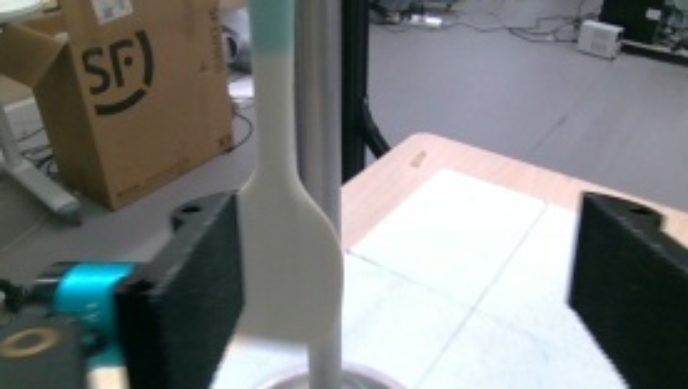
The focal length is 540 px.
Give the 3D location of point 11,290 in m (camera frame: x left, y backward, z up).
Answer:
(0.727, -1.190, -0.210)

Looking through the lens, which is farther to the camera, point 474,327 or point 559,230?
point 559,230

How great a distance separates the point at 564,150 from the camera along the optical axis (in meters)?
2.07

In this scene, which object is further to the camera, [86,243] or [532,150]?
[532,150]

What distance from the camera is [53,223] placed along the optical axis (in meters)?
1.60

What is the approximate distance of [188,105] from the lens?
1749 mm

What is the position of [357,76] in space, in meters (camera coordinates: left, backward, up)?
(-0.036, -1.409, 0.306)

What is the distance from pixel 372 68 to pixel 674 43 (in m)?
1.72

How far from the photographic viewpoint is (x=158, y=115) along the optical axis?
5.492ft

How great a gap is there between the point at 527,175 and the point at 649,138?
1838 mm

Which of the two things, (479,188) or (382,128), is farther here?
(382,128)

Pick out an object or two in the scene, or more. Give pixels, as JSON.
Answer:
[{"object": "hanging utensil", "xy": [282, 243]}]

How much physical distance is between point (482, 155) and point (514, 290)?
0.857ft

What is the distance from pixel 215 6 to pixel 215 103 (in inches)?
12.41

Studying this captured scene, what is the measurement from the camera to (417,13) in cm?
350.4

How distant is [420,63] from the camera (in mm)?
2863

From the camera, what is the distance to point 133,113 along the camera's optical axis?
62.67 inches

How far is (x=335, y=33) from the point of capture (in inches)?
7.69
